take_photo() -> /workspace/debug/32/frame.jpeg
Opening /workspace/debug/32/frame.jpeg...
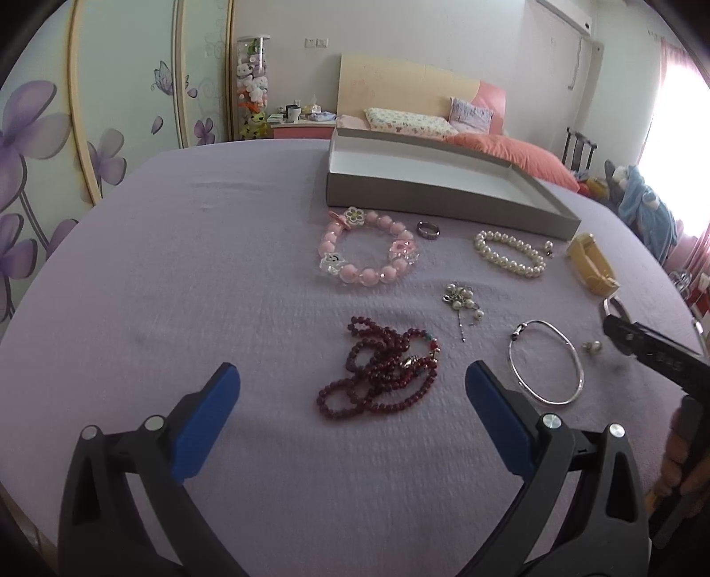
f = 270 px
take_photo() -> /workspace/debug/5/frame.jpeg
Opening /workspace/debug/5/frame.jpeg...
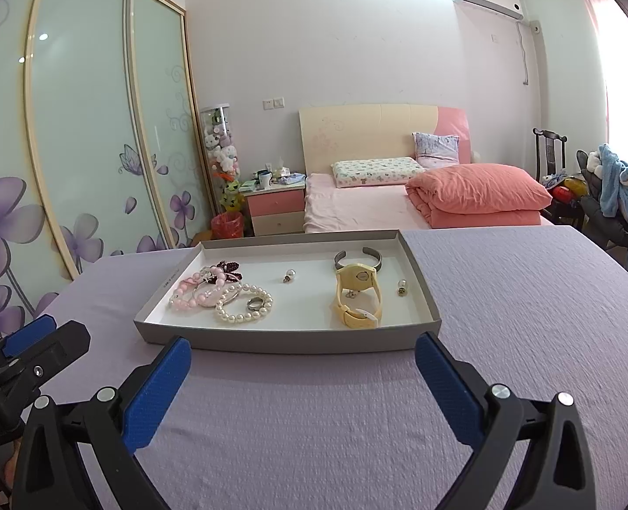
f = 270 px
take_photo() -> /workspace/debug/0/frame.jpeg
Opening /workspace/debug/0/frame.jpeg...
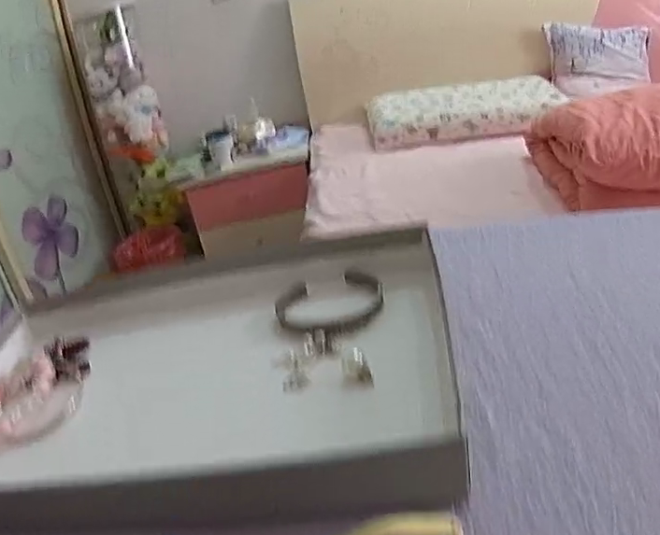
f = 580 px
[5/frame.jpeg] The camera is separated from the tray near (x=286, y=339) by 9.3 inches.
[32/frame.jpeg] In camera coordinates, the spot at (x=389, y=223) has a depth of 9.0 inches.
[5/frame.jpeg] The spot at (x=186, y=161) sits 73.0 inches from the camera.
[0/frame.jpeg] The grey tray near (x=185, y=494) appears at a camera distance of 8.1 inches.
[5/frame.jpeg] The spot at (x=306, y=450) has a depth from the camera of 6.4 inches.
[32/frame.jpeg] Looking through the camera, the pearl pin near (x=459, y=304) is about 6.9 inches away.
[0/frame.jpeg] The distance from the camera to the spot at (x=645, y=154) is 39.0 inches.
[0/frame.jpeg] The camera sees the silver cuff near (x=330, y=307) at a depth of 14.2 inches.
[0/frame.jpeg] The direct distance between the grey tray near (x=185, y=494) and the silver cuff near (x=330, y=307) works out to 6.9 inches.
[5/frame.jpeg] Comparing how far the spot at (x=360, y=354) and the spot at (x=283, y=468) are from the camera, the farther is the spot at (x=360, y=354).
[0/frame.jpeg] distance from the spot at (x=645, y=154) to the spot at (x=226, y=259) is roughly 36.3 inches
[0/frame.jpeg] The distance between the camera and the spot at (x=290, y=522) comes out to 8.4 inches.
